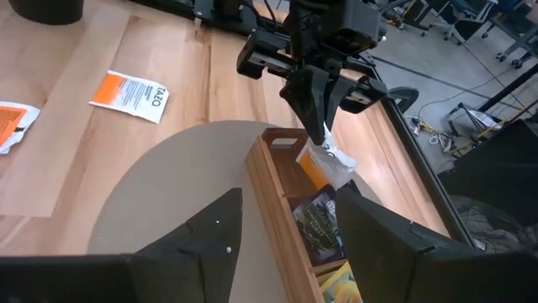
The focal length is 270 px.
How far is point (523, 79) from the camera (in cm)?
259.6
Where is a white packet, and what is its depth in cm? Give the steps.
Location: (131, 95)
Opposite edges: (100, 86), (165, 105)
Span in pixels = √((165 − 100)² + (105 − 86)²) = 68 px
Actual span ≈ 8.2 cm
Distance = focal length × actual span ÷ span in pixels = 270 × 8.2 ÷ 68 = 32.6 cm
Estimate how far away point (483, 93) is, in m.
3.62
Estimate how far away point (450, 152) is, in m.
2.33
